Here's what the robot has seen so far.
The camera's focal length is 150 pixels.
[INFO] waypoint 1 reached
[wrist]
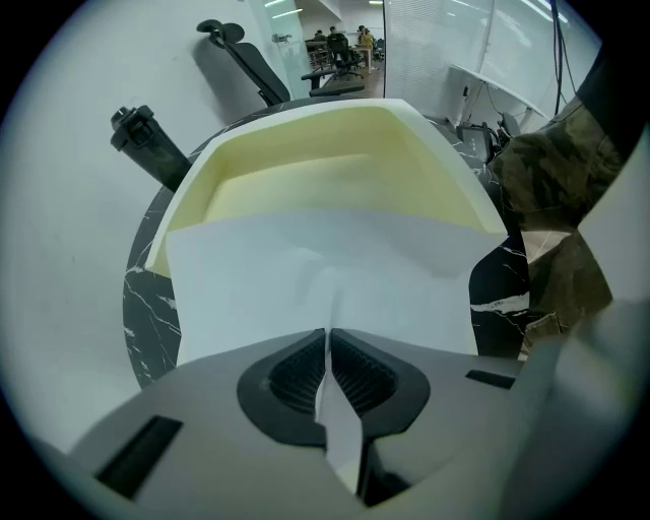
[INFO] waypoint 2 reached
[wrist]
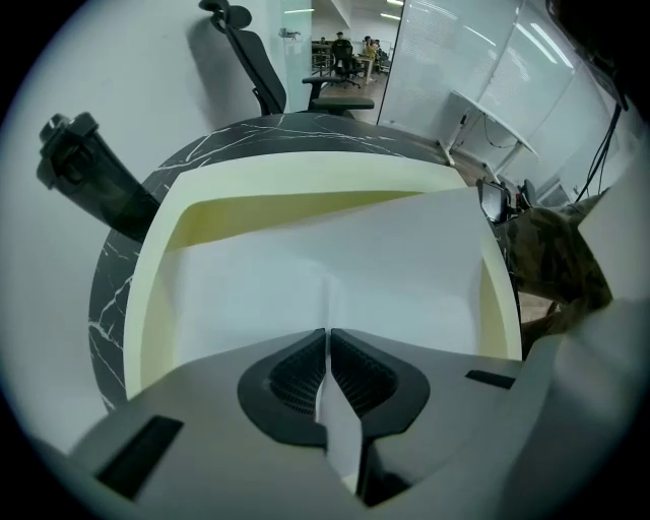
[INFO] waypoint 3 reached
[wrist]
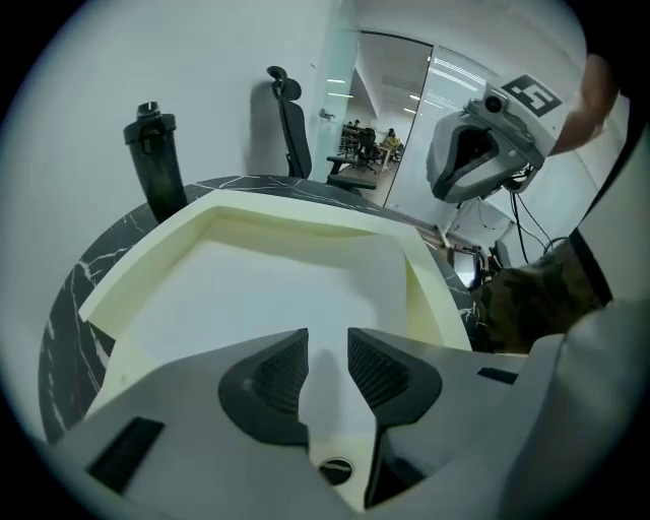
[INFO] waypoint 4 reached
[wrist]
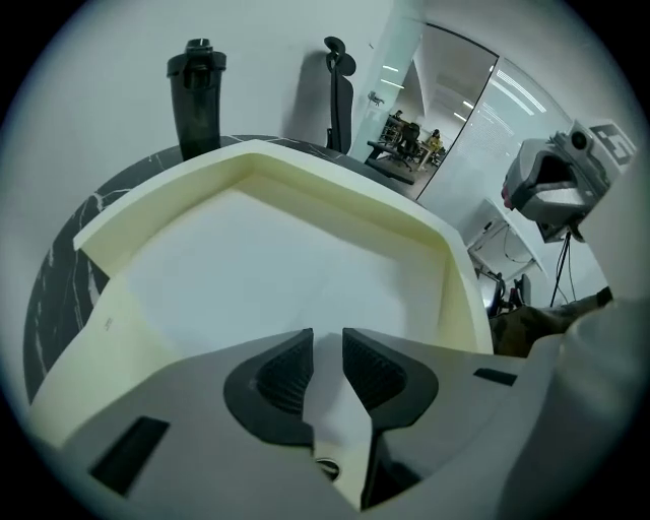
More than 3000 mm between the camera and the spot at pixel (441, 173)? nope
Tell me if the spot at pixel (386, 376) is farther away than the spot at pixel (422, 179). nope
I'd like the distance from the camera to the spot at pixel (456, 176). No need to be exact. approx. 1387 mm
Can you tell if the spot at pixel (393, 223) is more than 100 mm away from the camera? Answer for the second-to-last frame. yep
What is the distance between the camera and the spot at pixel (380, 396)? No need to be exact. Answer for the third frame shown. approx. 64 mm
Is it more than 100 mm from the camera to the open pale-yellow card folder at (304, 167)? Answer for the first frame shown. yep
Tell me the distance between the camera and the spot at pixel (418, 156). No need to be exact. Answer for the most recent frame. approx. 3133 mm
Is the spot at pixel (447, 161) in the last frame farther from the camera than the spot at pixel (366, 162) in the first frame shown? yep
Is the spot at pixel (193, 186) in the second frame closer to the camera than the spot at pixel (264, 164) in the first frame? yep
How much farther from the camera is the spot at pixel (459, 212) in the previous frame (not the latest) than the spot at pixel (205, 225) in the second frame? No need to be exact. 1392 mm
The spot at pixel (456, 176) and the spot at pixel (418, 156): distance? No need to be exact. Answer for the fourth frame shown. approx. 2530 mm
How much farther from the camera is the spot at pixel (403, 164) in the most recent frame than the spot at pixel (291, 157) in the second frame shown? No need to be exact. 2895 mm
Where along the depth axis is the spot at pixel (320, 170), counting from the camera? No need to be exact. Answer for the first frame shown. approx. 191 mm
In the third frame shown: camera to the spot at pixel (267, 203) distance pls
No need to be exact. approx. 186 mm
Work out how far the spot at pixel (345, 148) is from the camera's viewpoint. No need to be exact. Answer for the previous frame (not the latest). approx. 3528 mm
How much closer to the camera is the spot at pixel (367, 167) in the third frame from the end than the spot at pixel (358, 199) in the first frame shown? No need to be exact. 46 mm
